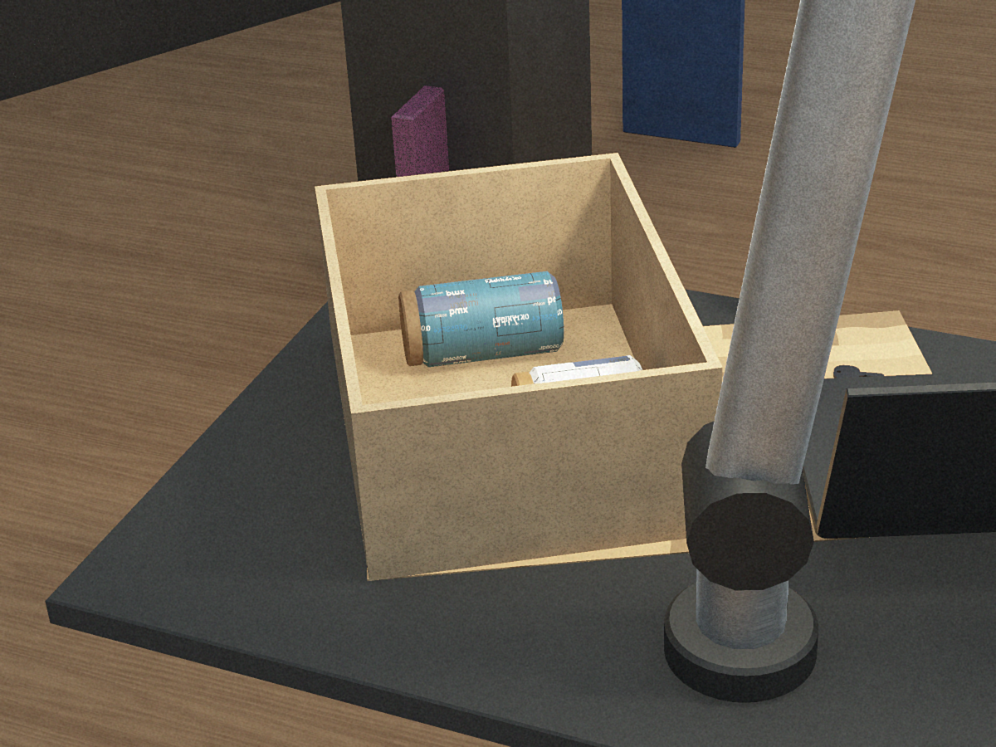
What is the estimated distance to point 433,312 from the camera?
5.693 ft

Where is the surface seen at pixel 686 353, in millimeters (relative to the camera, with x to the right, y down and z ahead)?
(160, -17, 1538)

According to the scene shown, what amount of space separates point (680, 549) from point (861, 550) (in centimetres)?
15.2

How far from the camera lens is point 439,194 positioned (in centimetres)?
177.2

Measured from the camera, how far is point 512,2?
2882mm

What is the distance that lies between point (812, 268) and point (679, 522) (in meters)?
0.397

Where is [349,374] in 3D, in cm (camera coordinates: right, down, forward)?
(-12.1, 0.1, 147.1)

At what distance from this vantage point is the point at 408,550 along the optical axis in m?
1.506

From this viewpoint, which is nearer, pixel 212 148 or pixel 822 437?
pixel 822 437

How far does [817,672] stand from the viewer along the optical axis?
1402mm

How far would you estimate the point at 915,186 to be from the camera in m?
3.745

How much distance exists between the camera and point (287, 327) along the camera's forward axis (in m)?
3.384

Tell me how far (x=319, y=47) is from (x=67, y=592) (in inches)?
123.59

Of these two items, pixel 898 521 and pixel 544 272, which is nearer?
pixel 898 521

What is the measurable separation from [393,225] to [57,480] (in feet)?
4.632

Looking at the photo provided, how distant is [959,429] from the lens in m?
1.399

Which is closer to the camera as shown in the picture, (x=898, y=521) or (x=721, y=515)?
(x=721, y=515)
